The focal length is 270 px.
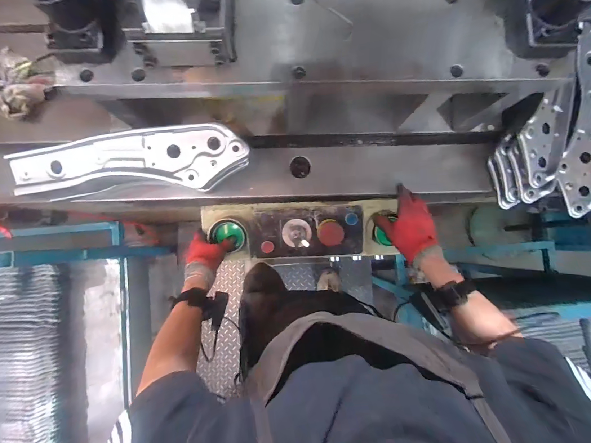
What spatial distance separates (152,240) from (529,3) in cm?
211.3

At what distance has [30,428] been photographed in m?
0.873

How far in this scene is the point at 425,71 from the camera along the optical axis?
450 mm

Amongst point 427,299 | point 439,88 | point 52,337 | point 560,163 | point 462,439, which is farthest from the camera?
point 52,337

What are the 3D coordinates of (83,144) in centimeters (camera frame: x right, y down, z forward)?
(-39.2, -14.2, 49.6)

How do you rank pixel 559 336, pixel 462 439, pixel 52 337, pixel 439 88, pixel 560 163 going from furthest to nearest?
1. pixel 559 336
2. pixel 52 337
3. pixel 560 163
4. pixel 439 88
5. pixel 462 439

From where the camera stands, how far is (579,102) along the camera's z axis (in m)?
0.611

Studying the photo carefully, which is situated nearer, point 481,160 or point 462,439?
point 462,439

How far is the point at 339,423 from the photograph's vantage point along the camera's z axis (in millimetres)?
207

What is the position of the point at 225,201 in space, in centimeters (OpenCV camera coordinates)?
(-16.5, -4.8, 63.3)

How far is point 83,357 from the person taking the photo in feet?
3.319

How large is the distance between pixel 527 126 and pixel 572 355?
3.352 feet

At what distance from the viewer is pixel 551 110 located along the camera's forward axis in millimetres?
589

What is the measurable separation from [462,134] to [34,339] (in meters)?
1.459

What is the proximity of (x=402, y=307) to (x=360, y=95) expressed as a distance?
1.427 ft

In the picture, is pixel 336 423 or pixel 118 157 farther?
pixel 118 157

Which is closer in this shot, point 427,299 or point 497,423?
point 497,423

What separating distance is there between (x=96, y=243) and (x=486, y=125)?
4.206 feet

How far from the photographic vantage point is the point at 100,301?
1054mm

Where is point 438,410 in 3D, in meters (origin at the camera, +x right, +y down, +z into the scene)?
(0.115, 0.152, 0.216)

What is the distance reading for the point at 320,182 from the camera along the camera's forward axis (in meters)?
0.873

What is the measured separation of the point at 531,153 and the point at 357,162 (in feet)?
1.290

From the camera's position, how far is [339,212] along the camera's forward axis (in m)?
0.648
